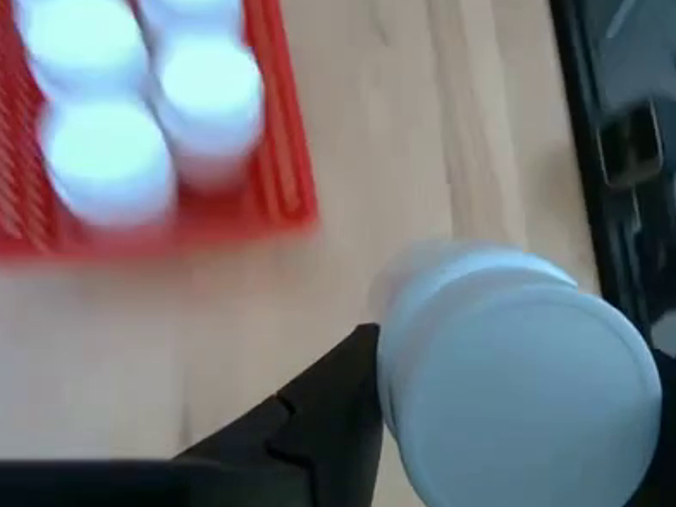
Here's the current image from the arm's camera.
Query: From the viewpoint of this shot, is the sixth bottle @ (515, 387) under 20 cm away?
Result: yes
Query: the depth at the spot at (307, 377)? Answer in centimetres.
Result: 8.1 cm
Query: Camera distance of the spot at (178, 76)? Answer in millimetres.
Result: 210 mm
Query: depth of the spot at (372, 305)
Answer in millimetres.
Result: 285 mm
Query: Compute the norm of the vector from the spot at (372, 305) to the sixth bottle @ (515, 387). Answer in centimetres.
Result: 21.2 cm
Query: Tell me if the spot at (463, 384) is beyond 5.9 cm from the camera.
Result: yes
